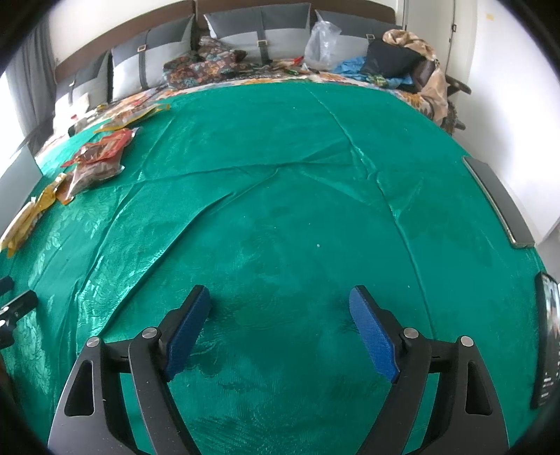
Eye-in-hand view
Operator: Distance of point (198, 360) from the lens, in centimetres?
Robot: roughly 9.9 centimetres
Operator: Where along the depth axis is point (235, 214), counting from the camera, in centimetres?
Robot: roughly 16.4 centimetres
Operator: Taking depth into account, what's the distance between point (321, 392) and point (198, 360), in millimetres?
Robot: roughly 69 millimetres
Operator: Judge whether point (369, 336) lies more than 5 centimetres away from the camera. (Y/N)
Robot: Y
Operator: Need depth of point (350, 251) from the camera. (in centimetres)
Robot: roughly 14.2 centimetres
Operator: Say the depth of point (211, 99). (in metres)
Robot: roughly 0.355 metres
